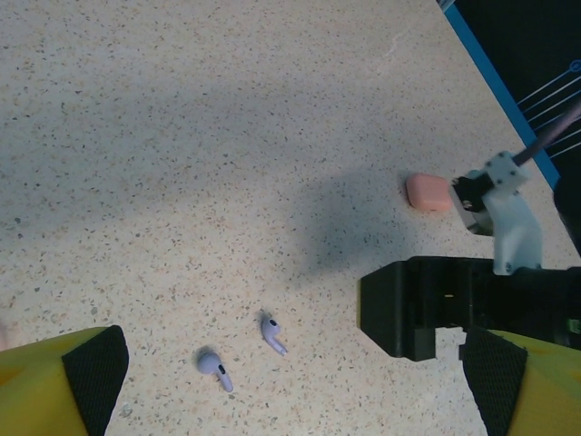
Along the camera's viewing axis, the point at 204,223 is 0.304 meters out.
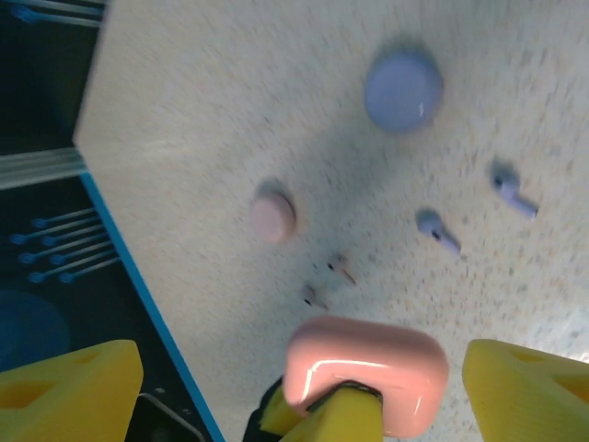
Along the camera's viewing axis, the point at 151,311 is 0.672 meters out.
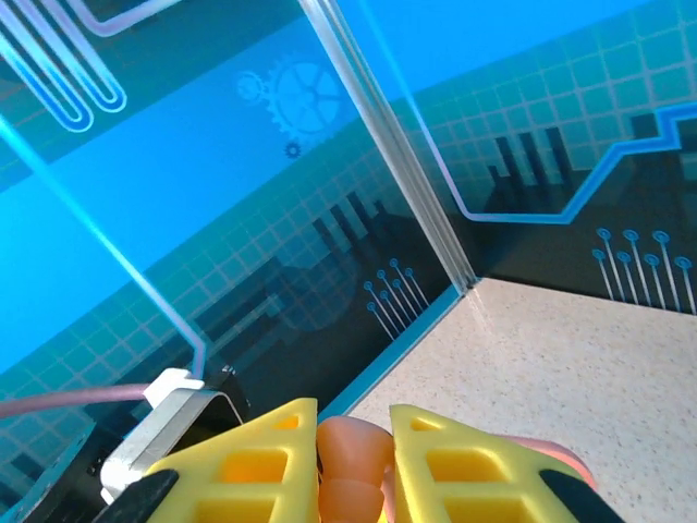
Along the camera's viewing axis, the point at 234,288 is 0.726 meters out.
